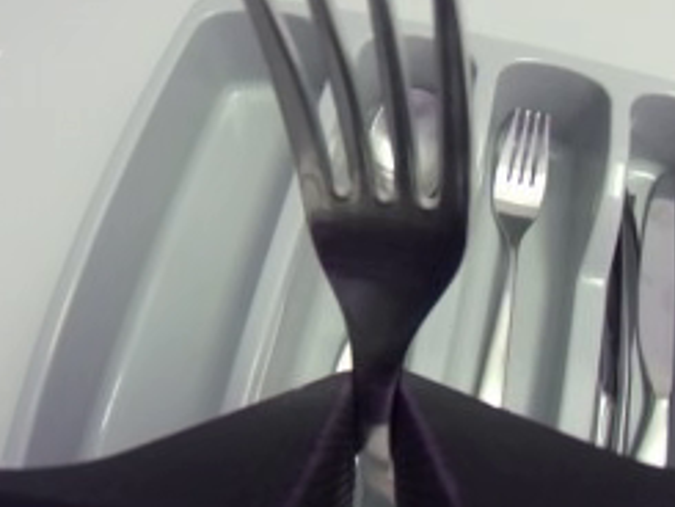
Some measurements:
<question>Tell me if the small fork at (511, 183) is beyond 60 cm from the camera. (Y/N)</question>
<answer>N.</answer>
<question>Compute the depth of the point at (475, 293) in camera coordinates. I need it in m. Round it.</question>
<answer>0.28 m.</answer>
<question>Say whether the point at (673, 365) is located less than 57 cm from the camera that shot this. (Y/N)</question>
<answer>Y.</answer>
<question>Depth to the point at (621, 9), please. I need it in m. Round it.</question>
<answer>0.37 m.</answer>
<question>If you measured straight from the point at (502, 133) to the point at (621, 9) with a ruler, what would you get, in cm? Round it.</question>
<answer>17 cm.</answer>
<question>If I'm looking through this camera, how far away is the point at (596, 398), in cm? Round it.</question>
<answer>25 cm.</answer>
